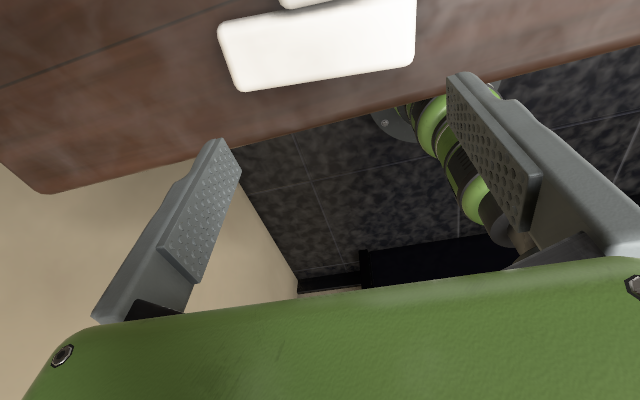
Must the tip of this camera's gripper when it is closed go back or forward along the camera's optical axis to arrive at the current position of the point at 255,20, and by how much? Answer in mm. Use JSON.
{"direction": "forward", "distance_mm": 60}

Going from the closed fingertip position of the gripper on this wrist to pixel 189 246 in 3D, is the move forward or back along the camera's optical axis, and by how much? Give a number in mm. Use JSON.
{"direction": "back", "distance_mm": 37}

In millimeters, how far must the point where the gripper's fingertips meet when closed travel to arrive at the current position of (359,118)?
970

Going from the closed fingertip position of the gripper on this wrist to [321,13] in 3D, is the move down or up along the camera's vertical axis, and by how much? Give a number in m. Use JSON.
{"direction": "up", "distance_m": 0.090}

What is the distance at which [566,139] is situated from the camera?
1.095 meters

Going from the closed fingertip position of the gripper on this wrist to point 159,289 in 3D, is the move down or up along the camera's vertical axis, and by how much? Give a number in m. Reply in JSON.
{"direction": "down", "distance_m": 0.062}

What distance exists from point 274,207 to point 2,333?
3.216ft

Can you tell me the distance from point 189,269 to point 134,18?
8.42 inches

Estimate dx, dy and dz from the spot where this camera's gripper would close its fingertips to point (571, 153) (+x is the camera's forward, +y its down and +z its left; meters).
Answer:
(-0.069, 0.022, -0.057)

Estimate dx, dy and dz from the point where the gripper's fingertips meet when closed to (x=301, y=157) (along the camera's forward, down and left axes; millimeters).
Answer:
(1043, -136, 80)

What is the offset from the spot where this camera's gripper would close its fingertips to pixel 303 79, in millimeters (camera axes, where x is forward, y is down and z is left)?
(83, -58, 18)

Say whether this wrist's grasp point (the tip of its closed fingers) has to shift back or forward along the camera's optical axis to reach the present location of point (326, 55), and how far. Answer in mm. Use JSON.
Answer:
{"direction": "forward", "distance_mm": 71}

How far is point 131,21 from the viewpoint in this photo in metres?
0.219

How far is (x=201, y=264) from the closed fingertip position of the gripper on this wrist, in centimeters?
8.3

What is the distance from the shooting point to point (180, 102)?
25.9 centimetres

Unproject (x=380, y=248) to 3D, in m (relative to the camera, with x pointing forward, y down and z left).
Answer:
(1.544, 0.253, -0.315)

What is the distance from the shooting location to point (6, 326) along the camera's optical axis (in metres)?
0.450

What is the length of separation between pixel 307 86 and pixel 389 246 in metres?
1.378

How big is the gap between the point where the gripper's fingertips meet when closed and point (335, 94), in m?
0.121

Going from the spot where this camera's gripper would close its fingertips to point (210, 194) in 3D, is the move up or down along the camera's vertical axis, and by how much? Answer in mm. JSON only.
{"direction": "down", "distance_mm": 31}
